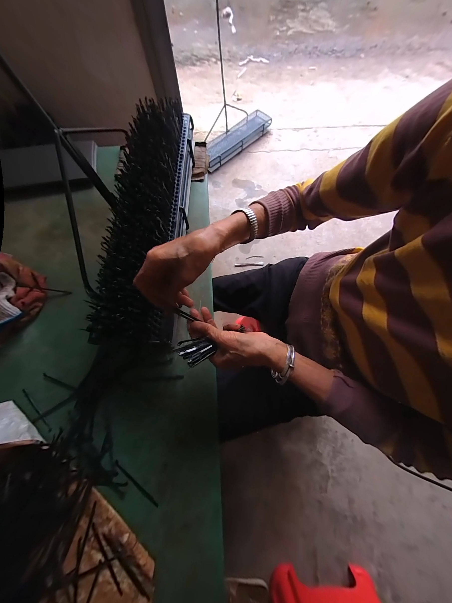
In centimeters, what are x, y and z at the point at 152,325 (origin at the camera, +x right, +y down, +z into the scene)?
(-13.6, 4.4, 36.0)

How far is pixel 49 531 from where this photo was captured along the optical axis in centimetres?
33.0

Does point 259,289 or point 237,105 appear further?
point 237,105

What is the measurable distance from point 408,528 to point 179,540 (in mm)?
1141

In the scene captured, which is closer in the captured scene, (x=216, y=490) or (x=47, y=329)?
(x=216, y=490)

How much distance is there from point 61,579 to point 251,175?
5.851 feet

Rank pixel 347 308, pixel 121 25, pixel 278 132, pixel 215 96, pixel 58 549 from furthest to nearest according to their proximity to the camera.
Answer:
pixel 215 96 → pixel 278 132 → pixel 121 25 → pixel 58 549 → pixel 347 308

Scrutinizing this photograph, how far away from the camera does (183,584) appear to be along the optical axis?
32.2cm

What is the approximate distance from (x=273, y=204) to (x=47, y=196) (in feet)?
2.141

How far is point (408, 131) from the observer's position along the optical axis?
0.183m

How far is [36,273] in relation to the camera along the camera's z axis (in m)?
0.475

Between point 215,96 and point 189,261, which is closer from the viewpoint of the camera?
point 189,261

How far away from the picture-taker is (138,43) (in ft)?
2.918

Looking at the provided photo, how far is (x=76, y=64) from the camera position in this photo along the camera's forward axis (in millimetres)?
920

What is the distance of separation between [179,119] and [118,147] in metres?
0.250

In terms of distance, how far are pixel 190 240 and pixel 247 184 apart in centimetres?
133.8

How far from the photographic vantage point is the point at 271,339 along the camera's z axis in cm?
30.2

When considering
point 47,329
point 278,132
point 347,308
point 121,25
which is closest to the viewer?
point 347,308

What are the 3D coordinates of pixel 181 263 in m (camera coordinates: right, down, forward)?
(-0.058, -0.049, 0.252)

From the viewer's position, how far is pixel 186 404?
388mm

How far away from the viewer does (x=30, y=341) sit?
17.40 inches

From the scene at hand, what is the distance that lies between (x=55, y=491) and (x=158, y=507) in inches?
7.31

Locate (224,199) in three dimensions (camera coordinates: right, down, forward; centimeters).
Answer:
(-1.3, -68.9, 131.0)
